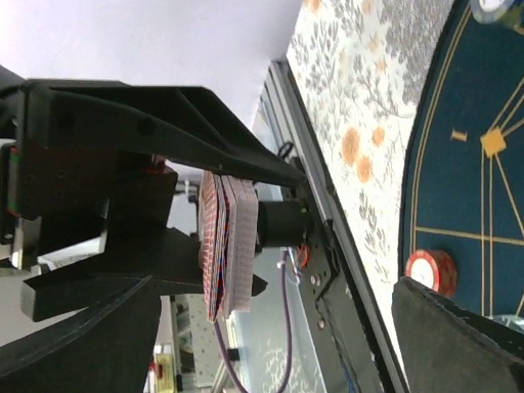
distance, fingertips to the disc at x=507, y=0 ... 229 millimeters
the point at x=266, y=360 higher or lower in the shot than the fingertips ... lower
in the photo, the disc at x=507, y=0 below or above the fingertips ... above
